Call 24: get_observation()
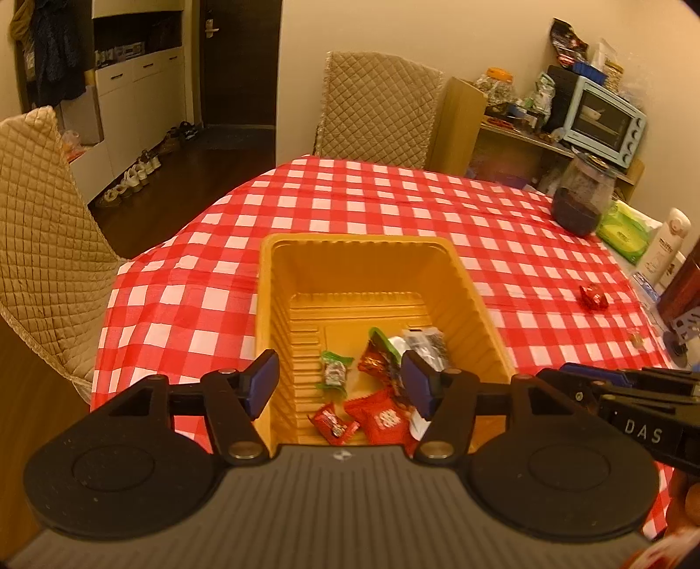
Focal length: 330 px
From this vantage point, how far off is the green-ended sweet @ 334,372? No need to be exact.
285 millimetres from the camera.
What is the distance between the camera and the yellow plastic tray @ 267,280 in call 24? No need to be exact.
Maybe 289 millimetres.
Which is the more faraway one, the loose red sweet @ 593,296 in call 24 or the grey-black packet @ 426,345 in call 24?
The farther one is the loose red sweet.
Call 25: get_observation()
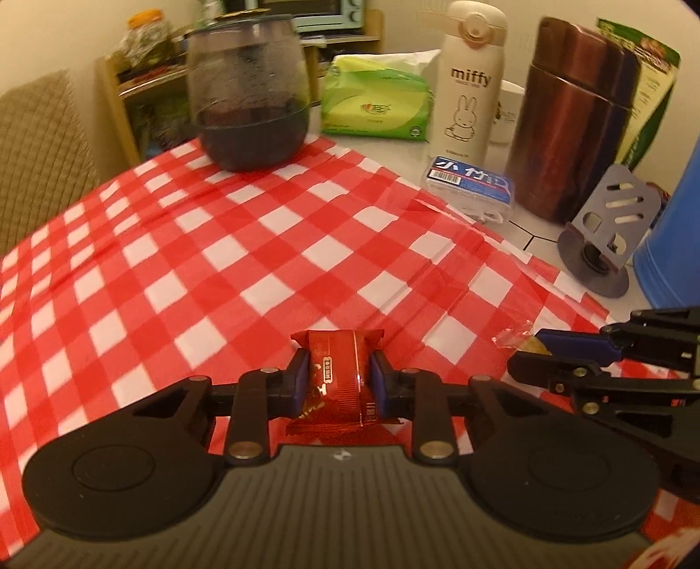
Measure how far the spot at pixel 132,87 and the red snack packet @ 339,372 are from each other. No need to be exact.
About 801 millimetres, straight-line.
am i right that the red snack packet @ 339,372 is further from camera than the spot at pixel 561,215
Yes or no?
no
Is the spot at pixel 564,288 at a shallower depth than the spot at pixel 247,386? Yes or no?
no
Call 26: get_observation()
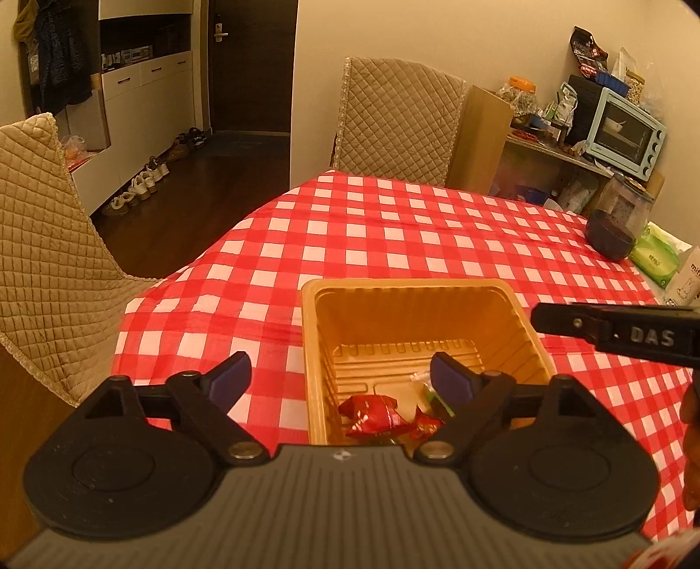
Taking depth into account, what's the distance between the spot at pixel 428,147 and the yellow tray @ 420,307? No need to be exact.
Around 954 millimetres, point to point.
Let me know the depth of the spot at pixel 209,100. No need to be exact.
Somewhere near 2604 millimetres.
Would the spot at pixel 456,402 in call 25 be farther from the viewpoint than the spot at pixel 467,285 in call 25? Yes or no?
no
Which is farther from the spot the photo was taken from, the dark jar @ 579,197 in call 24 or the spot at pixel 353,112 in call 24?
The farther one is the spot at pixel 353,112 in call 24.
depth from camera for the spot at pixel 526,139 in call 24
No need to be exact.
About 956 millimetres.
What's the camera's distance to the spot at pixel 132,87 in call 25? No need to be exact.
It's 551 millimetres away.
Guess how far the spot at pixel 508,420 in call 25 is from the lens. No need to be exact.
Somewhere near 66 millimetres.
